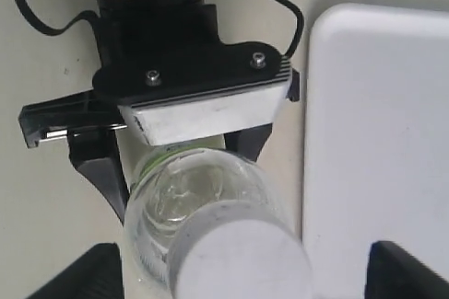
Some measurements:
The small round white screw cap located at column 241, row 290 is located 0.4 cm from the end effector's fingertips.
